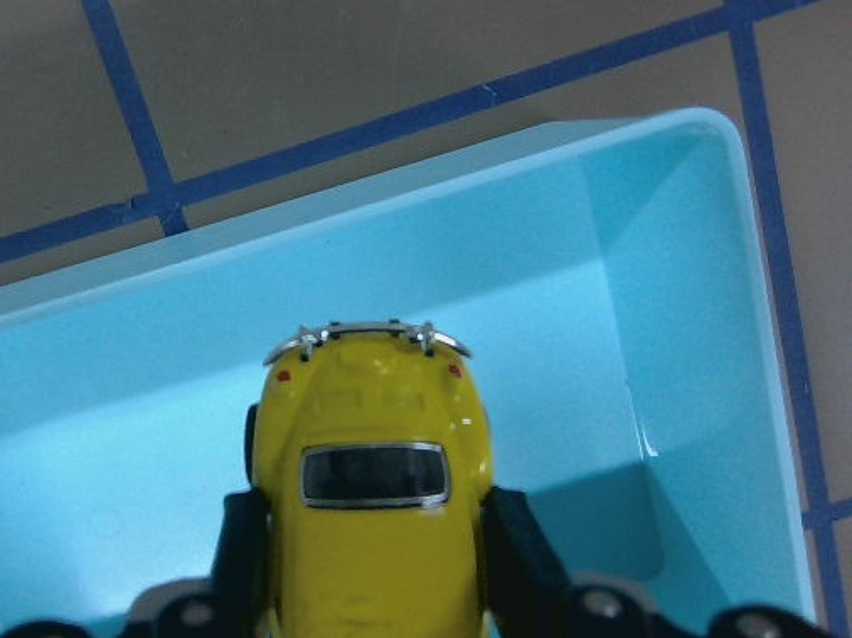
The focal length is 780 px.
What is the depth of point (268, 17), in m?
0.301
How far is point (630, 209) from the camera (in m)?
0.288
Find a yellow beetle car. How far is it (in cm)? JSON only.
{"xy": [367, 430], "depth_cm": 14.1}
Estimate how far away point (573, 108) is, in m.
0.314
